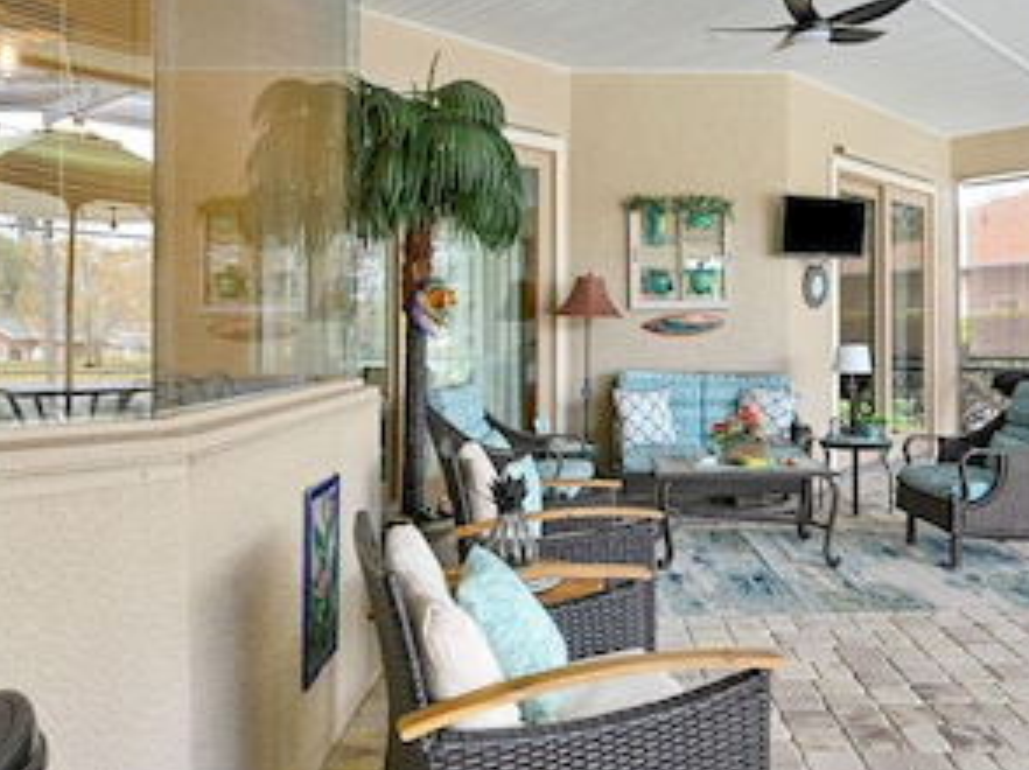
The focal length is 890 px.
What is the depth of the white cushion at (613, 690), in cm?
179.1
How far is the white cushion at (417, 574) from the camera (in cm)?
175.9
